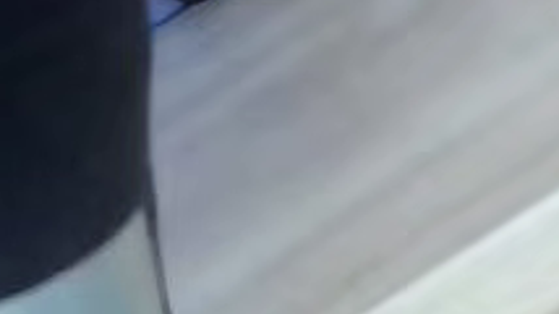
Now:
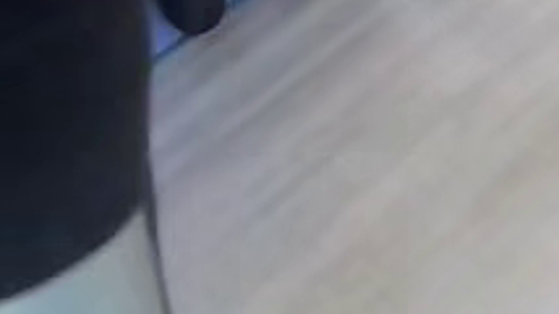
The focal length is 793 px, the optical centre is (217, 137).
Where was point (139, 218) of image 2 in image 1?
on the gripper
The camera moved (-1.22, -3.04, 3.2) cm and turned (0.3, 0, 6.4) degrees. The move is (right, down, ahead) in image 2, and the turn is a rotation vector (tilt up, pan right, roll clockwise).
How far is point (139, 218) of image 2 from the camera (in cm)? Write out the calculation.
In image 1: it moves with the camera, so can't triangulate
Depth by eye: about 6.4 cm
